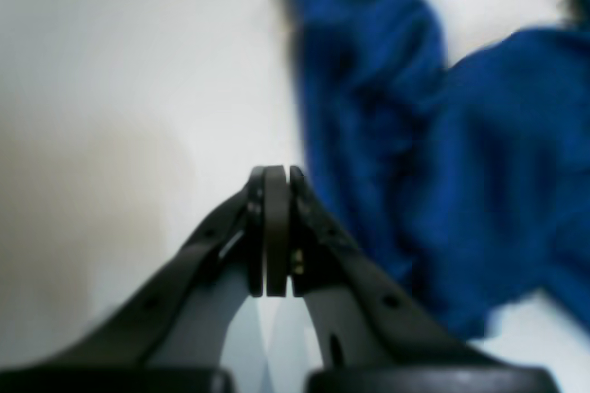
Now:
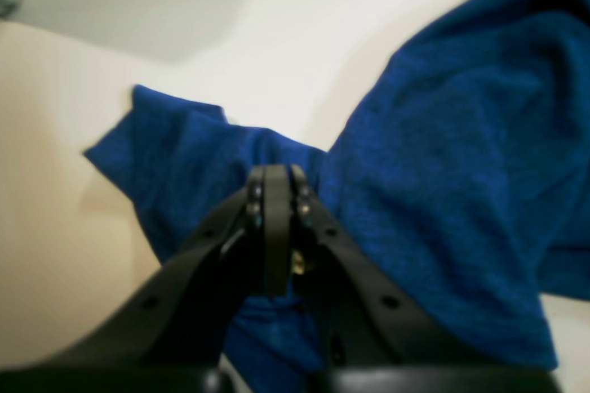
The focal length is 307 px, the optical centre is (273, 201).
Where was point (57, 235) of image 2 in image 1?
[120, 100]
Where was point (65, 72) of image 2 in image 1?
out of view
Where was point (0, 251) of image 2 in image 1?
[51, 101]
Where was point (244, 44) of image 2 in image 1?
out of view
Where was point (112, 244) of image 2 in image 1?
[180, 120]
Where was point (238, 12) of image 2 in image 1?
out of view
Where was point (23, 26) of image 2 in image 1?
out of view
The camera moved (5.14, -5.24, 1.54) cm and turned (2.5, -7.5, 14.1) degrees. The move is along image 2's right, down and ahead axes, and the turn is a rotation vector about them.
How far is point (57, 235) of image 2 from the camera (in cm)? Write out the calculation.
Same point in image 1: (120, 100)
Lens distortion: small
With the camera's turn undone = (120, 100) rotated by (-2.5, 7.5, -14.1) degrees = (152, 153)
Disparity in x = 152 - 57 = 95 px
Pixels from centre = 152 - 273 = -121 px
Depth = (focal length × move right - pixels from centre × move ahead) / disparity = (307 × 5.14 - (-121) × 1.54) / 95 = (1577.98 - (-186.34)) / 95 = 1764.32 / 95 = 18.6 cm
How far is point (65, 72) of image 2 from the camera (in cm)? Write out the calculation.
Same point in image 1: out of view, so can't triangulate
Depth ≈ 20.7 cm
